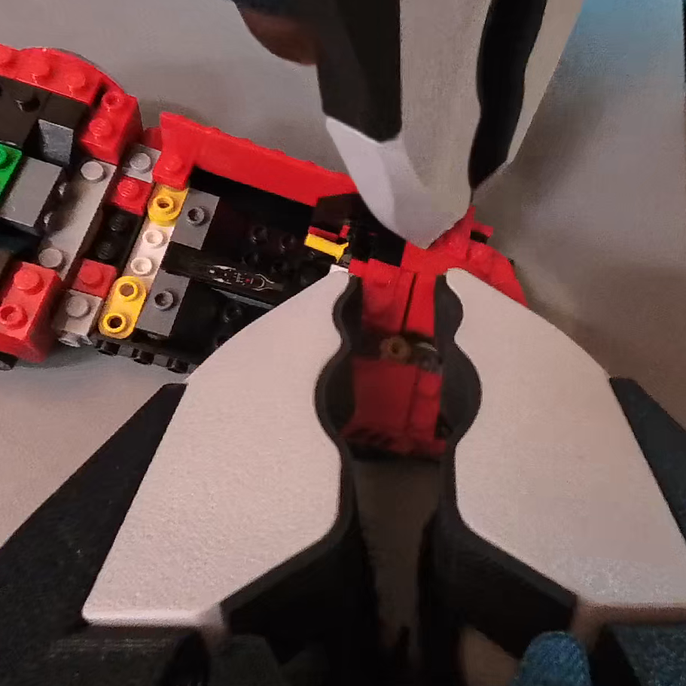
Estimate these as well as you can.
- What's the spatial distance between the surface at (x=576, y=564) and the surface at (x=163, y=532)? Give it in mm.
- 48 millimeters
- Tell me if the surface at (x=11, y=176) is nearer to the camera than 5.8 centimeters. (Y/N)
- N
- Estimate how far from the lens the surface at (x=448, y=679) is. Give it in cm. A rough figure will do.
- 14 centimeters
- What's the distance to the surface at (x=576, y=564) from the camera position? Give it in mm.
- 66 millimeters
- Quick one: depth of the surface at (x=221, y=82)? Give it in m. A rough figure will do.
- 0.19 meters
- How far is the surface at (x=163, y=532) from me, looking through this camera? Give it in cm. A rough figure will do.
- 8 centimeters
